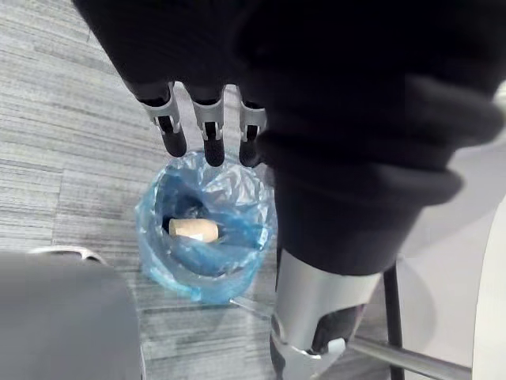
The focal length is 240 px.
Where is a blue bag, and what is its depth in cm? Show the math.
Position in the image: (213, 272)
Edges: (145, 193), (262, 257)
Size in the image = √((262 − 145)² + (257 − 193)²) = 133 px
Actual size ≈ 21.7 cm
Depth = focal length × actual size ÷ size in the image = 240 × 21.7 ÷ 133 = 39.2 cm
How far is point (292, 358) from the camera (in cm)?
9.3
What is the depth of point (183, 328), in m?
0.560
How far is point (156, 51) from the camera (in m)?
0.066
